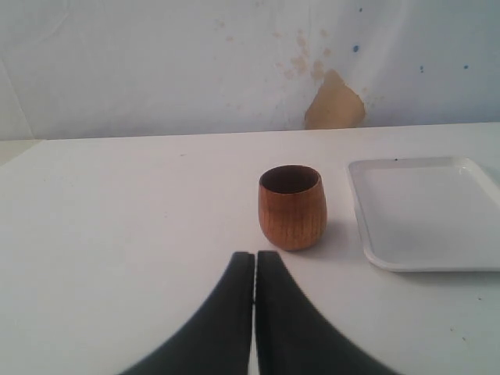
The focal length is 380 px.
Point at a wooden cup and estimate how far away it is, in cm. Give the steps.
Location: (292, 207)
Edges: (258, 208), (326, 208)
Span in pixels = 326 − 258 = 68 px
True span ≈ 7.2 cm
Depth = focal length × true span / span in pixels = 380 × 7.2 / 68 = 40.2 cm
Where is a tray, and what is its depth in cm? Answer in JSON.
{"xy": [426, 212], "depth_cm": 45.6}
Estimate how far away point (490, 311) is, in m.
0.326
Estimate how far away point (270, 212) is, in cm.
40.3
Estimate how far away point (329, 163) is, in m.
0.607
